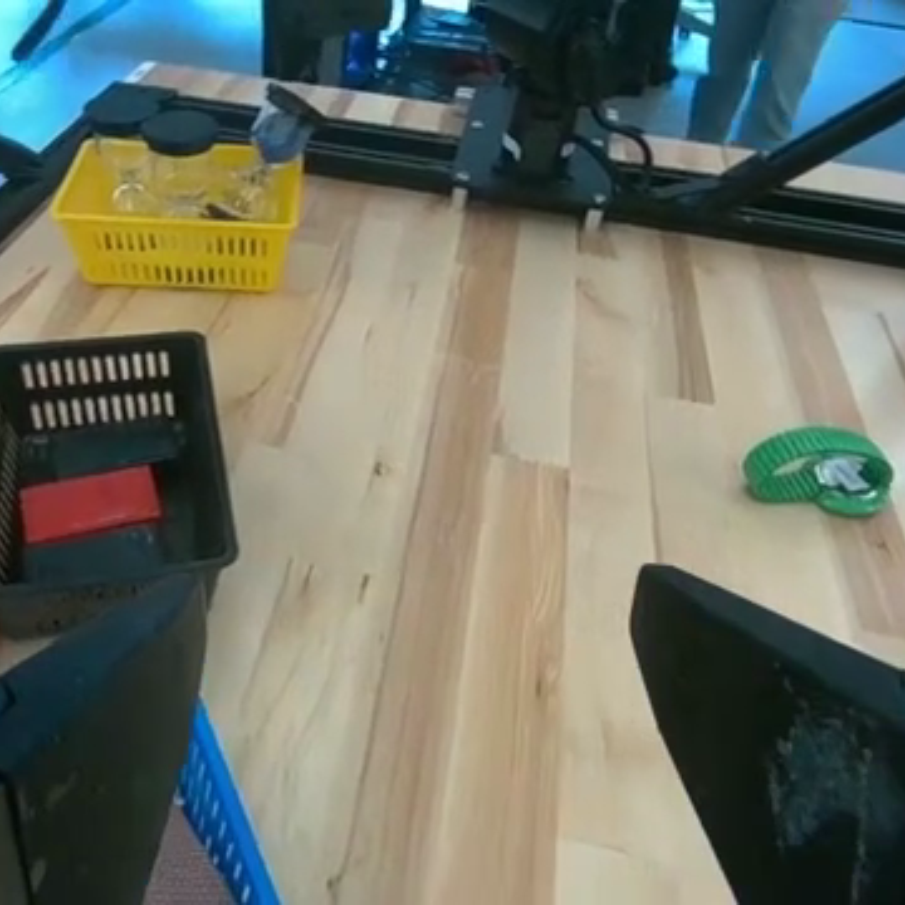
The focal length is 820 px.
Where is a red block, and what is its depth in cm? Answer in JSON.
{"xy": [89, 504], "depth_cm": 38.3}
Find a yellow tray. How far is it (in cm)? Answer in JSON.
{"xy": [134, 250], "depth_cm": 51.9}
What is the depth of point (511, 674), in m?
0.354
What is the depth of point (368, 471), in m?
0.437
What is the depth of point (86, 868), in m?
0.070
